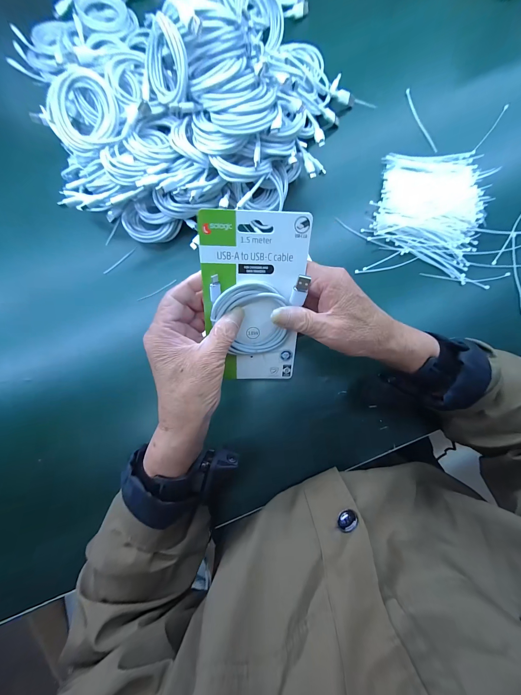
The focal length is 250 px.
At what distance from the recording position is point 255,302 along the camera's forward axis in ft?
0.871

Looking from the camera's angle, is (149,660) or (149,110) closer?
(149,660)

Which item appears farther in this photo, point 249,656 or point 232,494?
point 232,494

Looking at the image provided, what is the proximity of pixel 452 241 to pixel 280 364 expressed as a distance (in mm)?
305

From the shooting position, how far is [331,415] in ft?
1.178

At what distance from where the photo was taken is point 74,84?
1.017 feet

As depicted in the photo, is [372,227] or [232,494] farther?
[372,227]

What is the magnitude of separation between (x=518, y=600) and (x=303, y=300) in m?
0.282

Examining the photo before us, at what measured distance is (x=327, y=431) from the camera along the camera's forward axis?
35.7 cm

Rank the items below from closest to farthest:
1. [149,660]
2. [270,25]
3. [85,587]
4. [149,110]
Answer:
[149,660]
[85,587]
[149,110]
[270,25]

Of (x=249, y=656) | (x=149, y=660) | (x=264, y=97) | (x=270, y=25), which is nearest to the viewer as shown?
(x=249, y=656)

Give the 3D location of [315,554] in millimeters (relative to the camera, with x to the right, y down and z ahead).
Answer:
(49, 186, 228)

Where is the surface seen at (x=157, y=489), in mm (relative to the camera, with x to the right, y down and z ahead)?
(-96, 132, 235)

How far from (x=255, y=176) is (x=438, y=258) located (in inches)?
10.95

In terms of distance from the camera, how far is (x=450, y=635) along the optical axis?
159mm

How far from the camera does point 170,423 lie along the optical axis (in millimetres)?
224

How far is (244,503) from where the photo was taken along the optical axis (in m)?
0.331

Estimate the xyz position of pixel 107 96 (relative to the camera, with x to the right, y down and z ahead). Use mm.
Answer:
(-190, -312, 316)

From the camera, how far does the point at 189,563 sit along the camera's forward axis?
28.5cm

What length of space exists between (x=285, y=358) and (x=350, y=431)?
0.484 feet

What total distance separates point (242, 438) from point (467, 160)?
1.717ft

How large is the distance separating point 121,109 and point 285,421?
0.465m

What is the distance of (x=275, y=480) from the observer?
0.348 m
